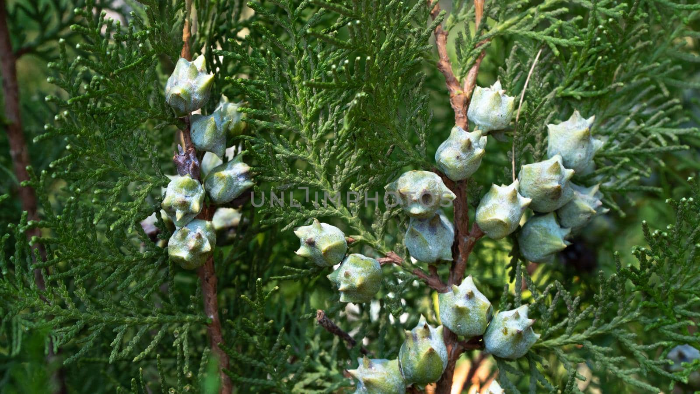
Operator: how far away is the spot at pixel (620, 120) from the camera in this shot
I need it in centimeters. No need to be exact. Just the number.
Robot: 34
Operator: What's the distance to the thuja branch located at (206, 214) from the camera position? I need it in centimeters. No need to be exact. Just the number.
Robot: 29
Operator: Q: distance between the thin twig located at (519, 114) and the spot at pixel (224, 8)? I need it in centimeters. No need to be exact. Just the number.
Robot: 10
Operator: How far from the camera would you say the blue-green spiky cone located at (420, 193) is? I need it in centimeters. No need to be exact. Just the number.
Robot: 27
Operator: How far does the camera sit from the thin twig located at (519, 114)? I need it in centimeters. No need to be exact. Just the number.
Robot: 30
